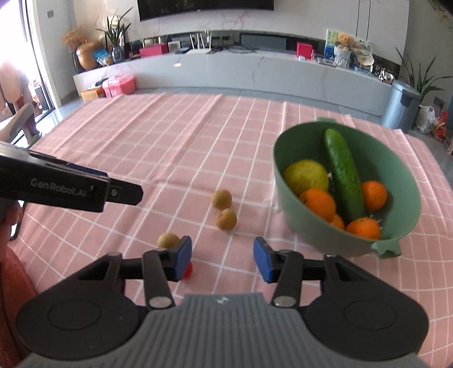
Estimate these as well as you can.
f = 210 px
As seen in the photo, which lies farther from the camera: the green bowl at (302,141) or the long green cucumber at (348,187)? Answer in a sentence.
It would be the green bowl.

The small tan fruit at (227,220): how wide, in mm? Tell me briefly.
Just about 25 millimeters.

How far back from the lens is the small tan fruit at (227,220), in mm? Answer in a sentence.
It's roughly 241 millimeters from the lens.

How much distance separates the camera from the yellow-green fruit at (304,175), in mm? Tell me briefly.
224 millimeters or so.

